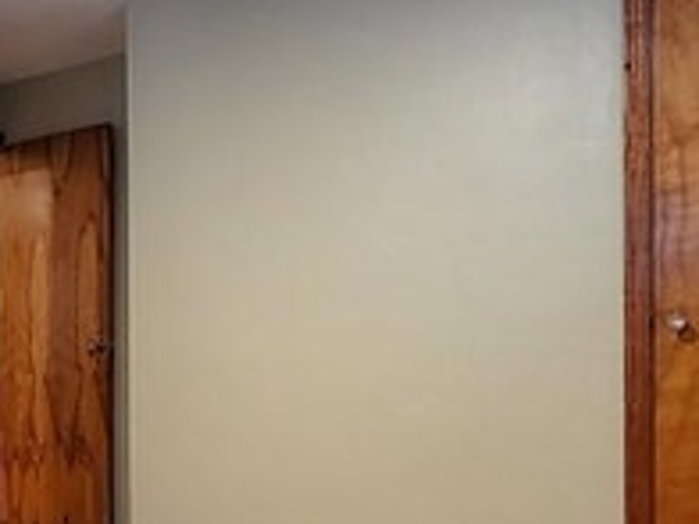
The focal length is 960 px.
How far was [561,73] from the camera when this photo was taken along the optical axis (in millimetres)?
3213

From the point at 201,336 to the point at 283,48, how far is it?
41.8 inches

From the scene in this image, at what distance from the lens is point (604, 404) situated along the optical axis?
305cm

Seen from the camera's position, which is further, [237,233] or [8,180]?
[8,180]

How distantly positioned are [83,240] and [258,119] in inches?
48.9

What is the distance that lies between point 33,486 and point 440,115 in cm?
253

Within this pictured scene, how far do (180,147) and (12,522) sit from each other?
2072 mm

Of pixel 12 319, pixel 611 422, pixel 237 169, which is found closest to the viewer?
pixel 611 422

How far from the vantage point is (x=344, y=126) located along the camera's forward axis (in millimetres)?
3450

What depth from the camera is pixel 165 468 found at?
3580mm

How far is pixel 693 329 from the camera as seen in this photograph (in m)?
3.01

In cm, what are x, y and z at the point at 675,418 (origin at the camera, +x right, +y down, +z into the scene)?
(86, 46, 300)

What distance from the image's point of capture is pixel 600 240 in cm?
311

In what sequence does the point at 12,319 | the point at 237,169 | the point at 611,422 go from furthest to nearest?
the point at 12,319
the point at 237,169
the point at 611,422

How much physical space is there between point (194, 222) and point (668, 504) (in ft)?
5.90

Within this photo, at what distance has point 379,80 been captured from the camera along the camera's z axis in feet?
11.2

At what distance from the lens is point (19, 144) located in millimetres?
4554

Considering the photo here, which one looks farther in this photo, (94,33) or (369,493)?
(94,33)

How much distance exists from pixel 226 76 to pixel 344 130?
0.52 m

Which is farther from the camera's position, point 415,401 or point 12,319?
point 12,319

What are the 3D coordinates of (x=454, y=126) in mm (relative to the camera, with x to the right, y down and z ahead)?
(283, -408, 3302)

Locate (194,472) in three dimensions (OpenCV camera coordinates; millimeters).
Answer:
(-579, 787, 3533)

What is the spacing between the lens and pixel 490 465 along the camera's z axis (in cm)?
313
